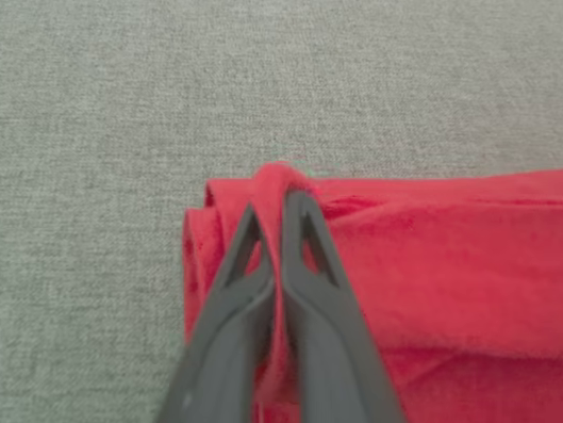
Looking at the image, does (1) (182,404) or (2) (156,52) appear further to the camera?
(2) (156,52)

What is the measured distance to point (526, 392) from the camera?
135 mm

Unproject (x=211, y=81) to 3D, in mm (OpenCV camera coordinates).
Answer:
(-26, -47, 186)

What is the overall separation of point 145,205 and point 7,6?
0.119 metres

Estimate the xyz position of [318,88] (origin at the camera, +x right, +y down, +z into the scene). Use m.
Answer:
(0.014, -0.045, 0.190)

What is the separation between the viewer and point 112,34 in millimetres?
197

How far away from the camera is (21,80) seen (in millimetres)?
176

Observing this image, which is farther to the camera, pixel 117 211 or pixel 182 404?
pixel 117 211

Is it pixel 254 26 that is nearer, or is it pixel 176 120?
pixel 176 120

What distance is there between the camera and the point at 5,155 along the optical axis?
15.6cm

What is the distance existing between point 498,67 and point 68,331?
0.190 m

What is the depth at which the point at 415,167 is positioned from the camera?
17.3cm

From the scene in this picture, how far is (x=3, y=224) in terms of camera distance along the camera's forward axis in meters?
0.143

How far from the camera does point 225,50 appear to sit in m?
0.199

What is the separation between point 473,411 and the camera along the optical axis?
0.430 ft

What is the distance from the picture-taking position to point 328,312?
79 mm

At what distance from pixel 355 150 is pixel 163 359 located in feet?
0.299

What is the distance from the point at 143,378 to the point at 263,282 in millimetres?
59

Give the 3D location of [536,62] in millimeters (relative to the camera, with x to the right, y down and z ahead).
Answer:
(110, -64, 222)

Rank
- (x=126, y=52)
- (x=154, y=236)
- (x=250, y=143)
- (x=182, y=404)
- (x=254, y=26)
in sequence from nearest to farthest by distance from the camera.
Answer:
(x=182, y=404) → (x=154, y=236) → (x=250, y=143) → (x=126, y=52) → (x=254, y=26)

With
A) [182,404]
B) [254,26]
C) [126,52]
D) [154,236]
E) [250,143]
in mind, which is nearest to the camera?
[182,404]

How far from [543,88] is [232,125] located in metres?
0.130

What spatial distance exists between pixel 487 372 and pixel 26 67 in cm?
17.7
